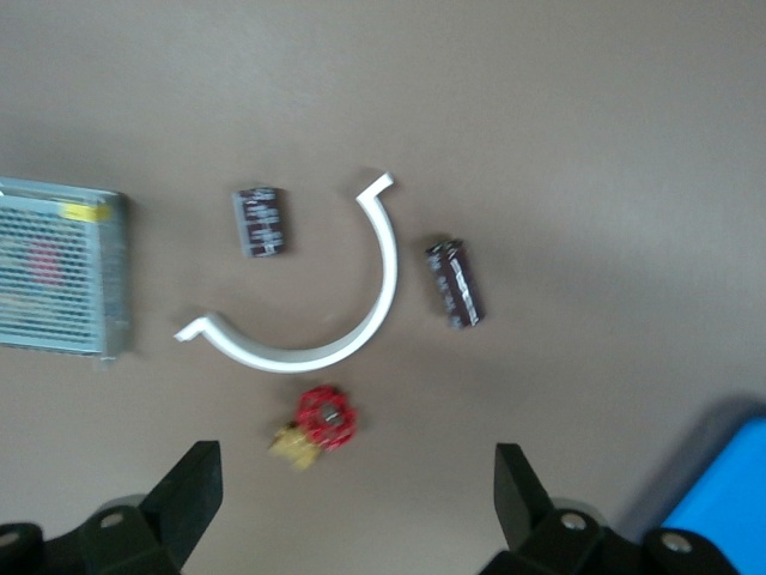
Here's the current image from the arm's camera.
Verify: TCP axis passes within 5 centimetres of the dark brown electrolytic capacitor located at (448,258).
no

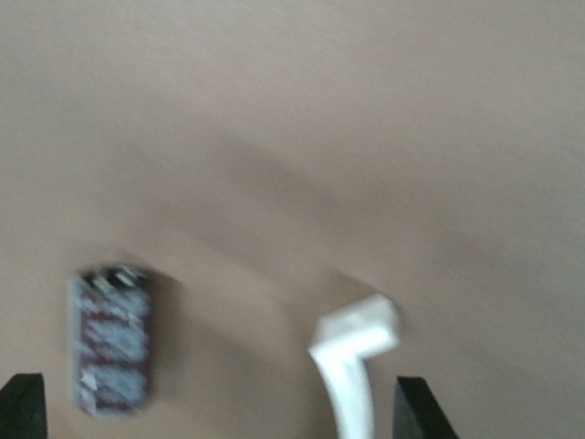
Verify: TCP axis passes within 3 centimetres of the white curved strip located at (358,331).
no

